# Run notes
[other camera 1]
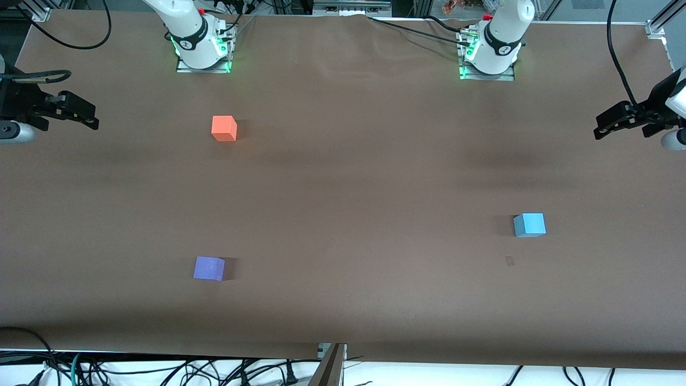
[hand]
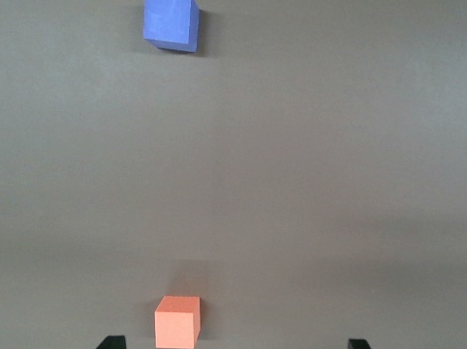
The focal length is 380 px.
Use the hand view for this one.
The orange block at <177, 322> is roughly 2.9 inches across.
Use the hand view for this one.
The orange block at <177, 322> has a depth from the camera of 22.9 inches.
